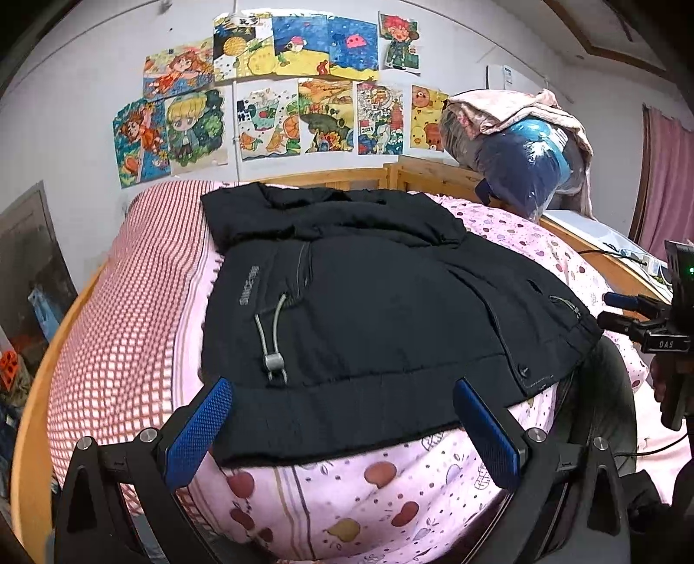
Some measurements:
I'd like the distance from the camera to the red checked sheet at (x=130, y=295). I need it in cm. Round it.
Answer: about 26 centimetres
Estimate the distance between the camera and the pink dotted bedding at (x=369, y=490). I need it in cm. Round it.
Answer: about 12 centimetres
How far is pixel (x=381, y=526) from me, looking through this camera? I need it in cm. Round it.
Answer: about 12 centimetres
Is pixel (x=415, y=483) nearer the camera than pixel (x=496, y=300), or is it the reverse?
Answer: pixel (x=415, y=483)
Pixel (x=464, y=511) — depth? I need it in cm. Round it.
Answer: about 13 centimetres
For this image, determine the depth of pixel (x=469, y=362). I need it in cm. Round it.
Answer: about 15 centimetres
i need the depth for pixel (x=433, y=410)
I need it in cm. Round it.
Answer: about 13 centimetres
